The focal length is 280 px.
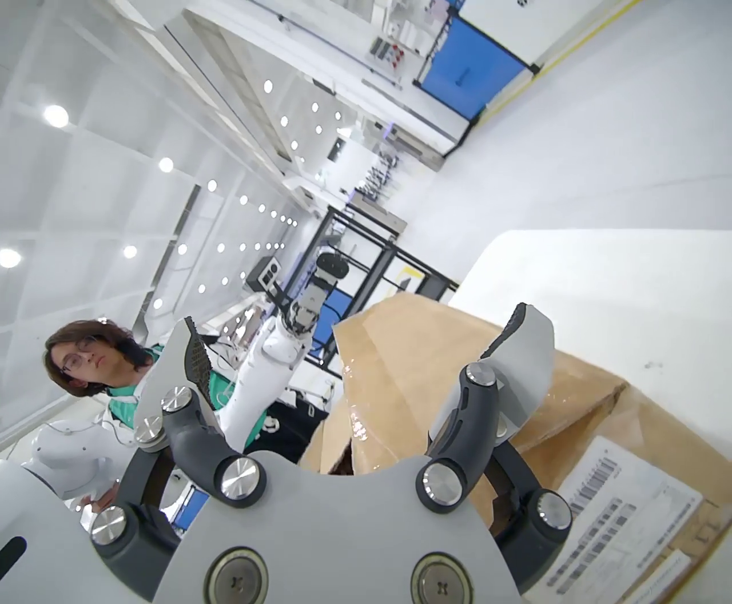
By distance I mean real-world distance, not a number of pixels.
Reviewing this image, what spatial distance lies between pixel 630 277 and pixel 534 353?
0.291m

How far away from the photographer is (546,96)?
2.263 metres

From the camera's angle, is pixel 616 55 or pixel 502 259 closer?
pixel 502 259

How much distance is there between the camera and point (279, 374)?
1.938 ft

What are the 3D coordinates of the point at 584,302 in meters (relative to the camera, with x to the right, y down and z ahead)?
(0.267, 0.012, 0.300)

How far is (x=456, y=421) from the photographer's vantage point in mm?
72

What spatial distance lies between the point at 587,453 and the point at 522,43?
4.032 meters

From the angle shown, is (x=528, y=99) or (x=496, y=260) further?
(x=528, y=99)

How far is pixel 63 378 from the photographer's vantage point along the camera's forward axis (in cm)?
75.5

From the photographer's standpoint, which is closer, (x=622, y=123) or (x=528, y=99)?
(x=622, y=123)

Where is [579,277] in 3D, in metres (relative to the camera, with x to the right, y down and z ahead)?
(0.280, -0.017, 0.322)

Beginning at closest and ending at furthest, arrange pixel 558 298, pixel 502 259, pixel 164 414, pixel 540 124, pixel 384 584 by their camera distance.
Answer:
pixel 384 584
pixel 164 414
pixel 558 298
pixel 502 259
pixel 540 124

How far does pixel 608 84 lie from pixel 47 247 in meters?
5.340

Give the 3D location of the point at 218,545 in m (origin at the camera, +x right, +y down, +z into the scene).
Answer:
(-0.025, 0.048, 0.048)

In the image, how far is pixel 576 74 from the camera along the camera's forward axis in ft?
6.359

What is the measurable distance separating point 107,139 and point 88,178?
0.510m

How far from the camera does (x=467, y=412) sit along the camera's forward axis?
0.073m

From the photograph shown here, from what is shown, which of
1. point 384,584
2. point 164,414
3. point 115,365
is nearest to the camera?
point 384,584

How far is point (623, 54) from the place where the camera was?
1451 mm

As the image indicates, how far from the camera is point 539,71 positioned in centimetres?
276.3

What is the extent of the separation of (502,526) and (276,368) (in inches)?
22.27

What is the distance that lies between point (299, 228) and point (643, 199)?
5529 millimetres

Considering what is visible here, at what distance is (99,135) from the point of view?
3.001 metres
